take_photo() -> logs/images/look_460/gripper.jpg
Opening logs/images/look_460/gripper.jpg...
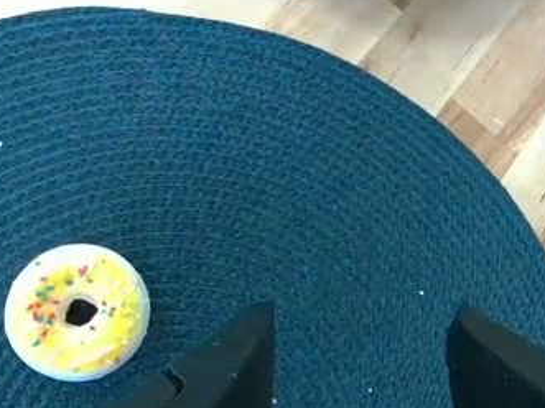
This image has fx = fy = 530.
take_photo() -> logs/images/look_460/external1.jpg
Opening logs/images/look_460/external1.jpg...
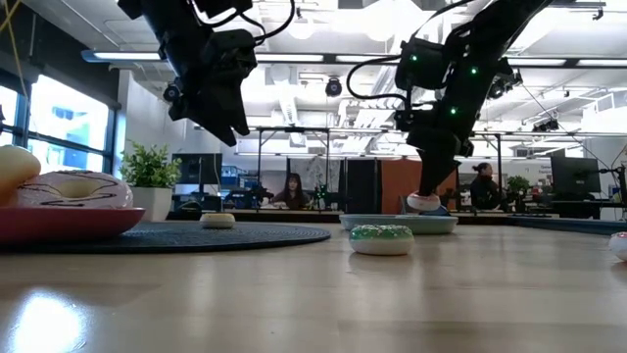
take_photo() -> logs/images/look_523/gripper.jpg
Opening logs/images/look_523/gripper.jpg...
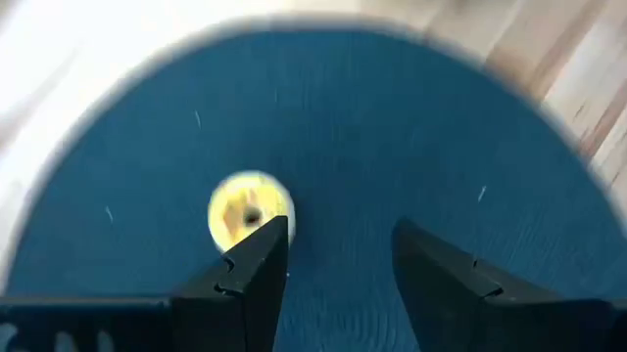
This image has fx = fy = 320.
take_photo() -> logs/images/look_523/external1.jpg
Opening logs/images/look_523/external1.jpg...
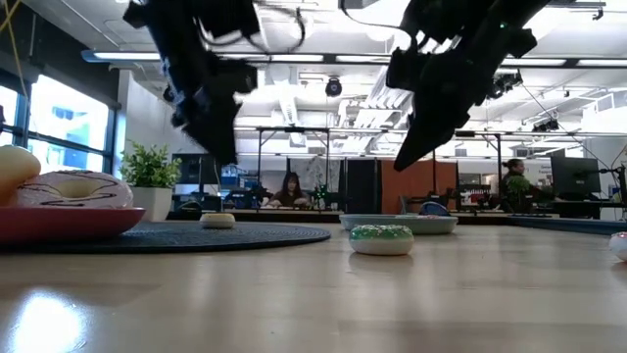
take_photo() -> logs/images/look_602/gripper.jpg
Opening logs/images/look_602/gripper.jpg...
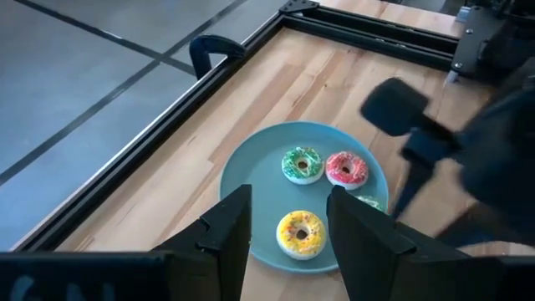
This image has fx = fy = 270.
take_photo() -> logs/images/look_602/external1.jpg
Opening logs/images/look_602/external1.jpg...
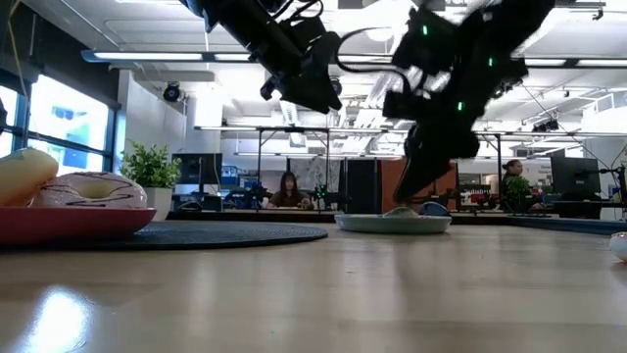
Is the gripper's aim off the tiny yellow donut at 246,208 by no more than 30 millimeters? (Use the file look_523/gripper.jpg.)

nope

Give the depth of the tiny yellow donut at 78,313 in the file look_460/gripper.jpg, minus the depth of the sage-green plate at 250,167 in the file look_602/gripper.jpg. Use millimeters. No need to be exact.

-138 millimeters

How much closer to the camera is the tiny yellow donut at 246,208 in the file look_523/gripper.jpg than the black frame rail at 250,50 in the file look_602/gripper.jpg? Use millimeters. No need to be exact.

302 millimeters

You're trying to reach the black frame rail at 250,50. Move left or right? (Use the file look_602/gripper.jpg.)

left

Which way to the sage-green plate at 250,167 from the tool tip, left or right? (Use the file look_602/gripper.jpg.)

left

